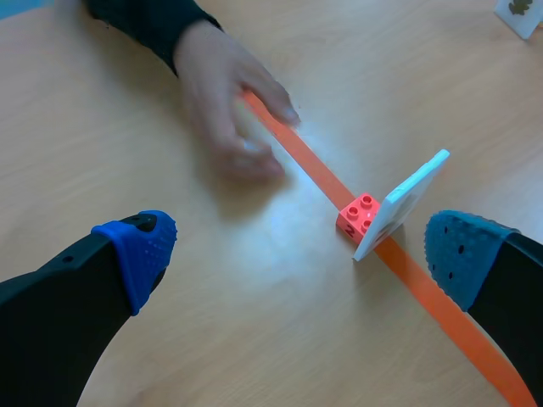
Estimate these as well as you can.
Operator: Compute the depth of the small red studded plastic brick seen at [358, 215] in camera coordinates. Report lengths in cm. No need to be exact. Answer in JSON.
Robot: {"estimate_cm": 26}
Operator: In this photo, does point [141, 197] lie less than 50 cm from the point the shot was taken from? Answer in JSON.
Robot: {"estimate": true}
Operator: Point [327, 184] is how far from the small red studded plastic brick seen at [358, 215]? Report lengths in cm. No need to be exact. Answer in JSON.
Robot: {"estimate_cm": 5}
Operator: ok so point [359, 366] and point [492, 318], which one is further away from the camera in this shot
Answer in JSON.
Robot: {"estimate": "point [359, 366]"}
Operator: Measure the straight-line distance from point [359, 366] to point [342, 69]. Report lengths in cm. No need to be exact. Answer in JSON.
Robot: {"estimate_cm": 29}
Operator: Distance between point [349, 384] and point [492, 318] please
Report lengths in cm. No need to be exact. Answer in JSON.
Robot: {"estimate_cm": 16}
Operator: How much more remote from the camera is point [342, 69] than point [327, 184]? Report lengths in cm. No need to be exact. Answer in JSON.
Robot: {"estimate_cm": 6}
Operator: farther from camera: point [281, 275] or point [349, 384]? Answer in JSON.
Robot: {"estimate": "point [281, 275]"}
